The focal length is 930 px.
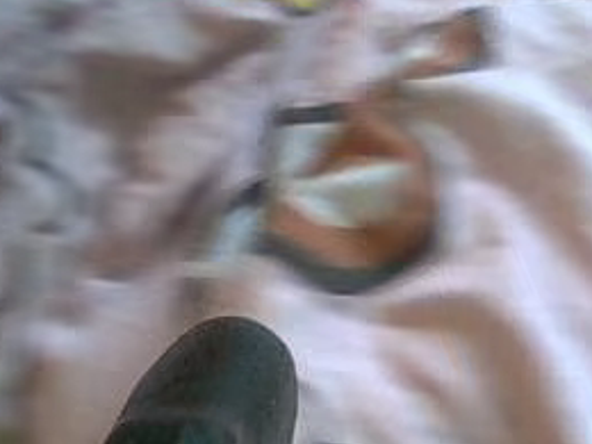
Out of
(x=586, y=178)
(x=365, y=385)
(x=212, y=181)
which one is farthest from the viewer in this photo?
(x=212, y=181)

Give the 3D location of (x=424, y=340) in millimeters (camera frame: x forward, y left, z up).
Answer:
(336, -47, -44)

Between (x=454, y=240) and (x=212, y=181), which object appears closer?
(x=454, y=240)

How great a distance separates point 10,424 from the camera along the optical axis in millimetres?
383

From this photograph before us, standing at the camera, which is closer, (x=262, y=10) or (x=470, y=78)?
(x=470, y=78)

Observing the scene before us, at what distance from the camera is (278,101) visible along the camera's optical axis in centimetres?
43.4

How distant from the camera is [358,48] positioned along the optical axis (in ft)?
1.484

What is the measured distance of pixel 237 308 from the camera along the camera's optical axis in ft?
1.085

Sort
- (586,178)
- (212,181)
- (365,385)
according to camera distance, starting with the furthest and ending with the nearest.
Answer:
(212,181)
(586,178)
(365,385)

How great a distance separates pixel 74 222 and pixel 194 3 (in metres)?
0.114

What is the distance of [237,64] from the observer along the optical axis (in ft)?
1.459

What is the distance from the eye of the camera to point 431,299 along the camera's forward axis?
13.54 inches

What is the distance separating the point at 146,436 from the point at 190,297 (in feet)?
1.033

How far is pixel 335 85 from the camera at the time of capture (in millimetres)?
440

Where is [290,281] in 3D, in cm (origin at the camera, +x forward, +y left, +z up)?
(33.5, 0.1, -2.2)

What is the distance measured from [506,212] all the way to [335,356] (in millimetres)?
96

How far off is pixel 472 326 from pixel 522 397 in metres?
0.032

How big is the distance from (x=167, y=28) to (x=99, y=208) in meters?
0.086

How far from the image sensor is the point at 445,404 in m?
0.327

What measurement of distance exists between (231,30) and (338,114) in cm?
8.0

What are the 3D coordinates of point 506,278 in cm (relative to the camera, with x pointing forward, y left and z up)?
(35.1, -8.1, -2.2)

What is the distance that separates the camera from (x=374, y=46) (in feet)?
1.494

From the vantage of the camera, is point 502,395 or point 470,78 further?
point 470,78
